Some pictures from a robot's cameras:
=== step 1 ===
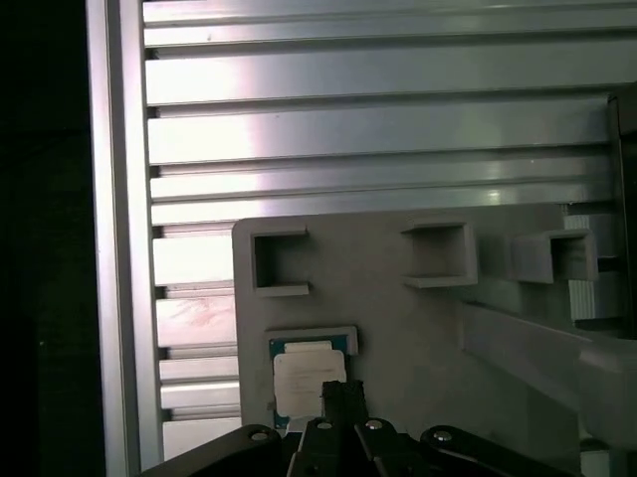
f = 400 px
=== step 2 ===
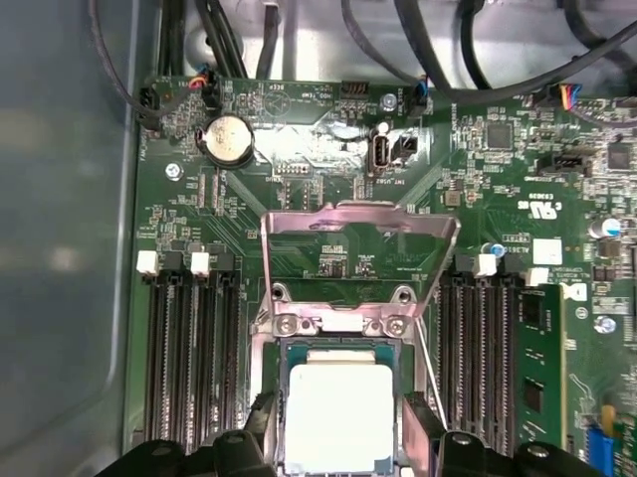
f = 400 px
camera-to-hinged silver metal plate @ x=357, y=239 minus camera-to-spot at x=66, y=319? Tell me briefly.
Estimated 1.9 inches.
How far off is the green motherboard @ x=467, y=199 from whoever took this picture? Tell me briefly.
Estimated at 7.1 inches.
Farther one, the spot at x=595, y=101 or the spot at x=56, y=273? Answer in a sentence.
The spot at x=595, y=101 is further away.
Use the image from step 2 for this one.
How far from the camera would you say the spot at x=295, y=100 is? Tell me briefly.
7.0 inches from the camera.
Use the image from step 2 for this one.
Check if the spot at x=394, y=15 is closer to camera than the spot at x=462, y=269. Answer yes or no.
no
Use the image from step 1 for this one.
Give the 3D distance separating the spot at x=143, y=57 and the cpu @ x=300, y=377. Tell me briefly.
About 9.1 inches apart.
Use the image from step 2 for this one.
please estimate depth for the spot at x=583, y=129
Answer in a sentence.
It's roughly 7.3 inches from the lens.
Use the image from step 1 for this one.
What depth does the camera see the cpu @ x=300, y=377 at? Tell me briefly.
9.3 inches or so.
